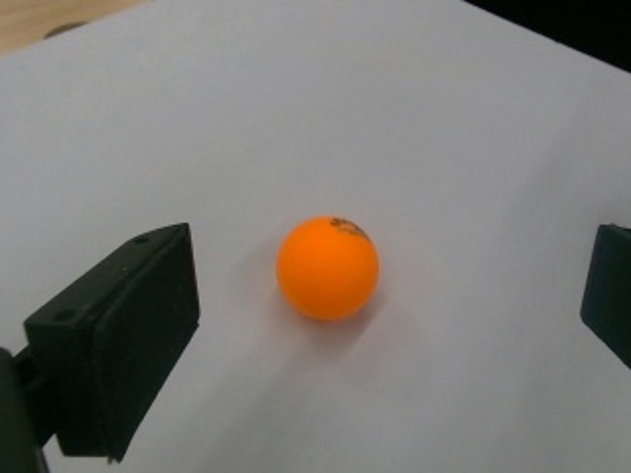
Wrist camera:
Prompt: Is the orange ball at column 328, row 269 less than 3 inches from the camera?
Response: no

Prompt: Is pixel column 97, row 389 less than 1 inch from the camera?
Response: no

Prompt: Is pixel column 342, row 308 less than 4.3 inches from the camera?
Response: no

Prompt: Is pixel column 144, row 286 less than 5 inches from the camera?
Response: yes

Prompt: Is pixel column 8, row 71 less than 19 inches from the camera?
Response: yes

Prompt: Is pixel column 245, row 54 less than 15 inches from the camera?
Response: yes

